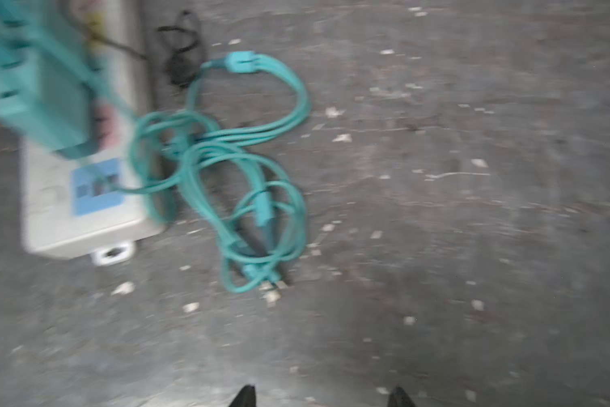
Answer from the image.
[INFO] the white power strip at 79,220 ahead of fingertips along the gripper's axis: 106 mm.
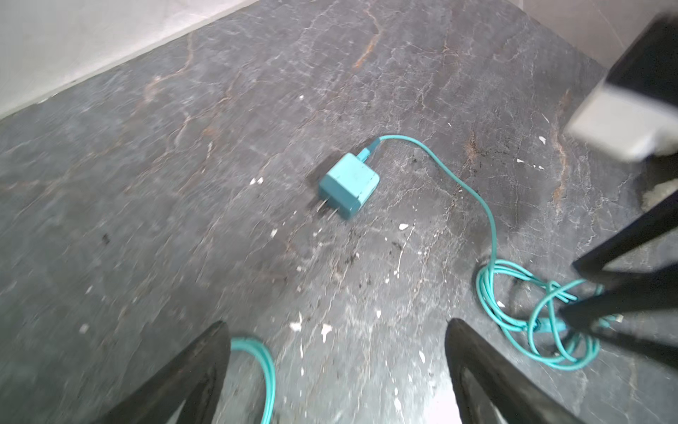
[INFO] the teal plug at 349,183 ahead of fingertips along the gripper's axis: 134 mm.
